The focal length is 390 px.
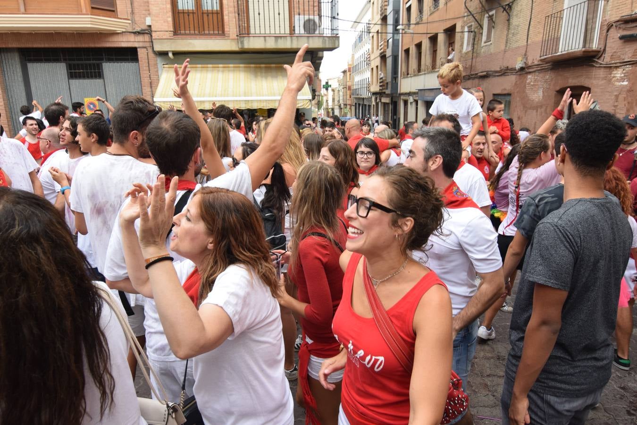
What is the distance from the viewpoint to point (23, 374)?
3.38 feet

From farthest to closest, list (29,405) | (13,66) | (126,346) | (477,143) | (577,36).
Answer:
(13,66), (577,36), (477,143), (126,346), (29,405)

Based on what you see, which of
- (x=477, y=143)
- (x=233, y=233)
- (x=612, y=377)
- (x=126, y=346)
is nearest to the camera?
(x=126, y=346)

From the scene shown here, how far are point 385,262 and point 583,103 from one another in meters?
2.74

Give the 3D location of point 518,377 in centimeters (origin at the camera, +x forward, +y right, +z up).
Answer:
(188, 96, -79)

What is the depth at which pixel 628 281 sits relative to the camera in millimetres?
3932

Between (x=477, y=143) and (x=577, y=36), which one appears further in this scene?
(x=577, y=36)

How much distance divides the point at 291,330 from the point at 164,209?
2.16 metres

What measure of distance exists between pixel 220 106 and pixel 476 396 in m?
5.89

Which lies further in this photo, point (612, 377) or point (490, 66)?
point (490, 66)

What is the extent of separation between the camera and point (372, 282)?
1785mm

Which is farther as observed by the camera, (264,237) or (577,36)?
(577,36)

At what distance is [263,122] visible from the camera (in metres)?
4.70

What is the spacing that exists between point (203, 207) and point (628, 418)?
11.9ft

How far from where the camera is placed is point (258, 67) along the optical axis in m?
14.4

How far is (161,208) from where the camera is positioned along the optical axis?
153cm

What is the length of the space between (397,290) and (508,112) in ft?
52.7

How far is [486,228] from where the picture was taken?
227 cm

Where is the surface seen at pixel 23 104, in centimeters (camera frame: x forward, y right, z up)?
(1357, -1018, 372)

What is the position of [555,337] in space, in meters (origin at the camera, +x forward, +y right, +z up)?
(1.78, 1.07, -0.57)

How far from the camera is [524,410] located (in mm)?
1899

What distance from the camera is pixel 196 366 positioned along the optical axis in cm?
171

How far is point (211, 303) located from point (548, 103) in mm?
14066
